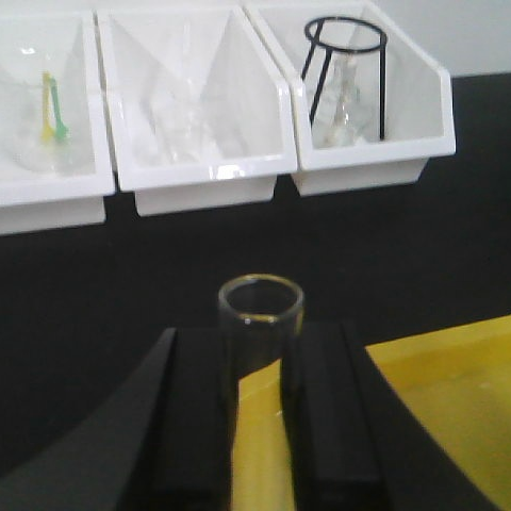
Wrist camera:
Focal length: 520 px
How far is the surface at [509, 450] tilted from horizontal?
3°

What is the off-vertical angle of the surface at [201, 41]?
3°

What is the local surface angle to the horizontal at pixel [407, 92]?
85°

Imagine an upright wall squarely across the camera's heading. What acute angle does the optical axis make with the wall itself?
44°

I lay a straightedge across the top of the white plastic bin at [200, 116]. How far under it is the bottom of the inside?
10 centimeters

